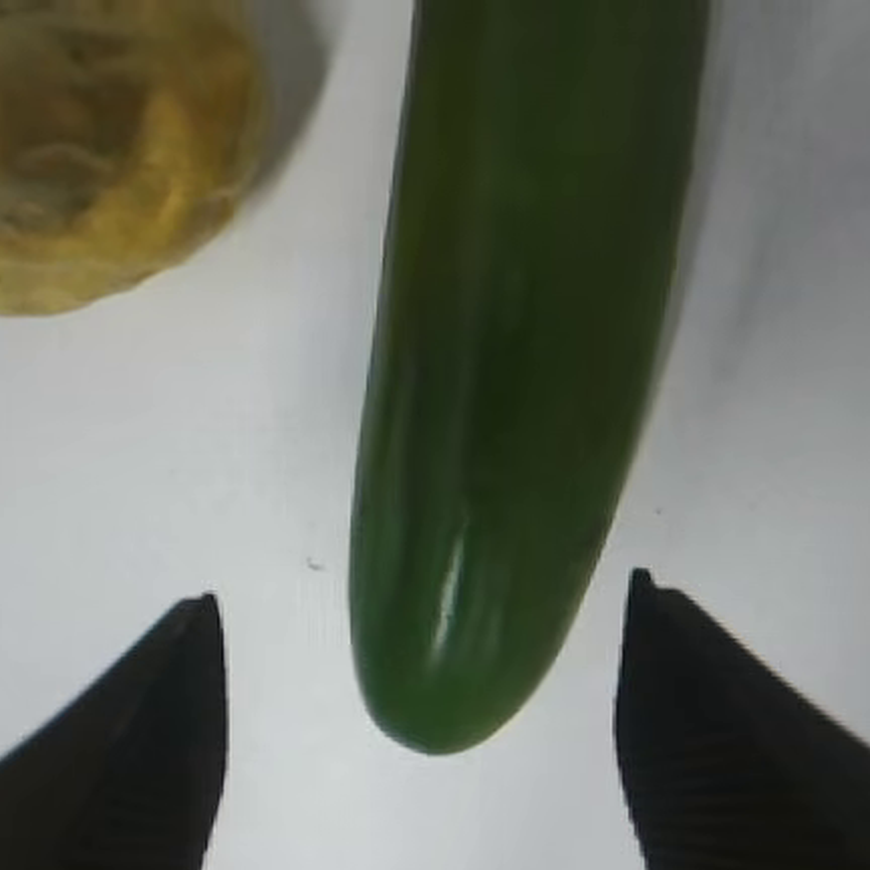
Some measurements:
(1) Please state the horizontal and vertical adjustment that aligns the gripper's axis with the cucumber. Use millimetres. No need to be exact. Positive means left and down.
Solution: (-17, -31)
(2) Left or right of the claw is the pear?
Solution: left
(3) how far forward along the gripper's axis is the pear relative to the finger tips
Use millimetres. No need to be exact.
Solution: 29
(4) Distance the end effector must still advance to draw even with the cucumber in millimetres? No need to be exact.
Solution: 47
